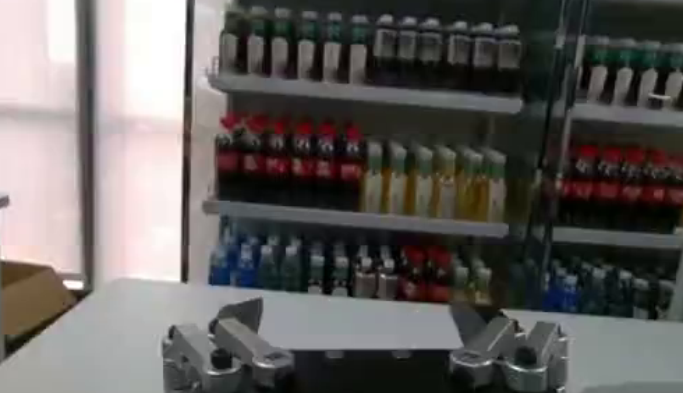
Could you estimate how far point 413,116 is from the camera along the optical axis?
1.633m

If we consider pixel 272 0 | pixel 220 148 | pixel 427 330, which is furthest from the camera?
pixel 272 0

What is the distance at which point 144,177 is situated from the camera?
6.387 feet

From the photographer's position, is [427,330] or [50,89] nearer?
[427,330]

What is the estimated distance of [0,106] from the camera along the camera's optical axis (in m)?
1.881

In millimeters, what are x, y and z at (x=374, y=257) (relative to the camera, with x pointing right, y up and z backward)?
(102, -191, -1453)

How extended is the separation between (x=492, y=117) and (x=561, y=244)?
0.494 metres

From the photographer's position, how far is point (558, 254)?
1.548 m

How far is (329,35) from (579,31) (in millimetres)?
640

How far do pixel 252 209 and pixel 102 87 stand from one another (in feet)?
3.473

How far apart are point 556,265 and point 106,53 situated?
1874mm

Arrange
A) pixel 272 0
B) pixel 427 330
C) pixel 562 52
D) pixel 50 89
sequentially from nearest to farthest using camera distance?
pixel 427 330, pixel 562 52, pixel 272 0, pixel 50 89

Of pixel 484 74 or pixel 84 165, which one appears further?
pixel 84 165

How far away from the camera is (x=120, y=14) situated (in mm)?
1823

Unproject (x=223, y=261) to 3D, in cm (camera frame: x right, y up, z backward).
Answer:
(-34.9, -19.2, -135.5)

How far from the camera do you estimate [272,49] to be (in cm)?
127.4

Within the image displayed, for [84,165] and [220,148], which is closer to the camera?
[220,148]

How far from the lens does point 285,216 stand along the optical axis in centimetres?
130.6

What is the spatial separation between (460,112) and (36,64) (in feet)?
5.598

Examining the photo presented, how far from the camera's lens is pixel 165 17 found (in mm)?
1830

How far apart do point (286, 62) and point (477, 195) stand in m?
0.669

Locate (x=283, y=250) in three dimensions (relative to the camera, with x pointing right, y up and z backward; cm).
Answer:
(-17.9, -16.5, -141.9)

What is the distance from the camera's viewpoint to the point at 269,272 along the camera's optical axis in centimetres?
135.1
